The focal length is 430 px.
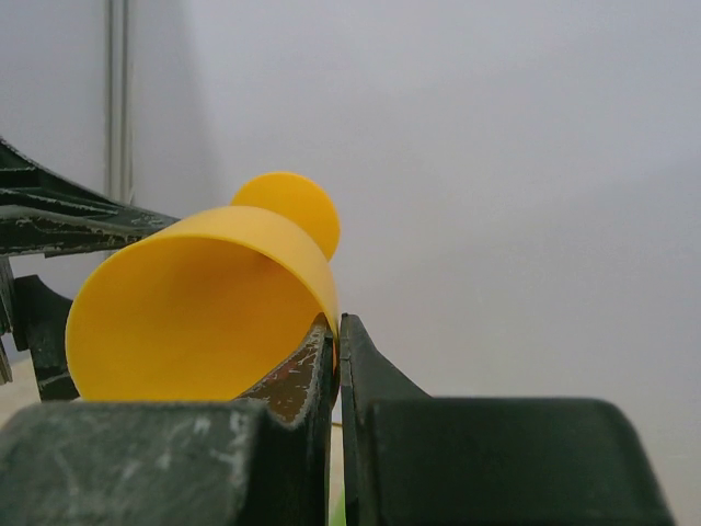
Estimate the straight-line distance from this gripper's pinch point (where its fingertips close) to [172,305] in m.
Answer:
0.071

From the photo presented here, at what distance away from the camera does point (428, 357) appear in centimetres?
65.3

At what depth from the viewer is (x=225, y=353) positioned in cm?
18.2

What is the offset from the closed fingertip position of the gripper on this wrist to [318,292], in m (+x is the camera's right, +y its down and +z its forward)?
(-0.006, -0.012, -0.017)

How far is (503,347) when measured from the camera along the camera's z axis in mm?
598

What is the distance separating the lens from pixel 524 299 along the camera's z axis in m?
0.567

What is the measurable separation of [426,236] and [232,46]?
1.300ft

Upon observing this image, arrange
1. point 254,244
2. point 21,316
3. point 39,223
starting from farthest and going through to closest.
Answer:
point 21,316, point 39,223, point 254,244

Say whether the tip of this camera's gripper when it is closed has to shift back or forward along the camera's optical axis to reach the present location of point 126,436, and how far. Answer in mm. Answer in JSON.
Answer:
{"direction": "back", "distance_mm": 117}

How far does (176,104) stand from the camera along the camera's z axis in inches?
27.64

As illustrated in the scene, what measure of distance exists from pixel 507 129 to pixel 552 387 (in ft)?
1.146

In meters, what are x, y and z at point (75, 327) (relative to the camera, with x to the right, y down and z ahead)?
(-0.084, 0.018, 0.129)

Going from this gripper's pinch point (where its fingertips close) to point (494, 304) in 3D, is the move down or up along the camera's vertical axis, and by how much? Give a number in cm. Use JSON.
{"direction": "down", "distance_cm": 3.1}

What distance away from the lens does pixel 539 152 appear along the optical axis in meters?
0.504

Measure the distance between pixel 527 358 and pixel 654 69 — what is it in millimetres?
369

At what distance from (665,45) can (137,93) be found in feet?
2.455

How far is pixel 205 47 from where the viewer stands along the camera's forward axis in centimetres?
64.4

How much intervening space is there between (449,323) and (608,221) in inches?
9.54

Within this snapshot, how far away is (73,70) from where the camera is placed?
2.139ft

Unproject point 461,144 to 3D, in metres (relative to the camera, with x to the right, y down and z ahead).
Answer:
(0.140, -0.154, 0.537)

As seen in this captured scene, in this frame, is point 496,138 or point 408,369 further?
point 408,369

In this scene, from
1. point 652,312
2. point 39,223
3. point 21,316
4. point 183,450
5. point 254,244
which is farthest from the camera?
point 652,312

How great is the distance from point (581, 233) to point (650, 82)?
0.563 feet

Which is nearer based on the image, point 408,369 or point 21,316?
point 21,316

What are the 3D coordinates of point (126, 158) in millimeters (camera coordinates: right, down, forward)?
(-406, -196, 771)

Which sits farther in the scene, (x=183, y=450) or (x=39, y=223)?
(x=39, y=223)

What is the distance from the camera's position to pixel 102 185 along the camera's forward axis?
77.5 centimetres
